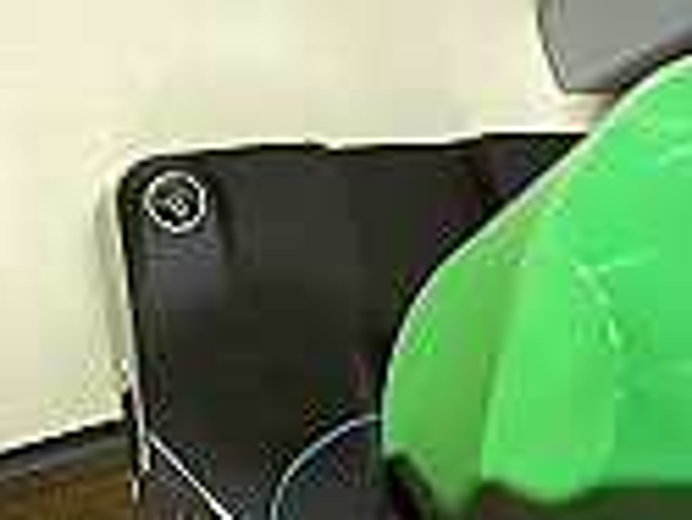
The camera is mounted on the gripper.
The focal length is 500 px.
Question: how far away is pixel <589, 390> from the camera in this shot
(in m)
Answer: 0.195

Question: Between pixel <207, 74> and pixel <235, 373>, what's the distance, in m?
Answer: 0.538

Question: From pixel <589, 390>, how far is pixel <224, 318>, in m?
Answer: 0.318

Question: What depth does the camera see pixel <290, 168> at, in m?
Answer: 0.508

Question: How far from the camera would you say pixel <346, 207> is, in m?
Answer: 0.511

